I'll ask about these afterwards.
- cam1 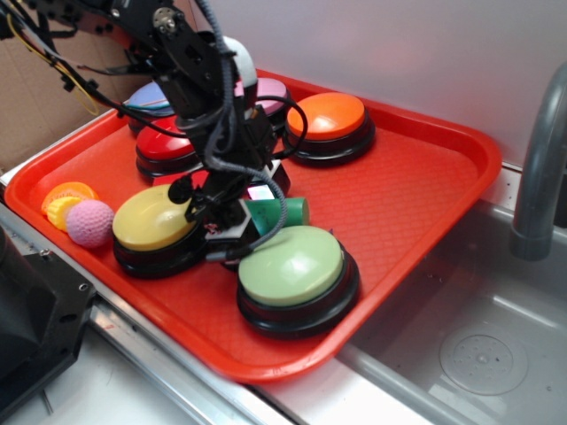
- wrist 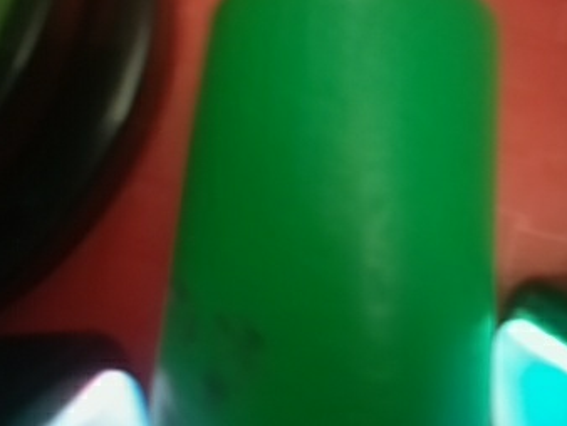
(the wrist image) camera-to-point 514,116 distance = 65 millimetres
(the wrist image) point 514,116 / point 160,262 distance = 47 millimetres
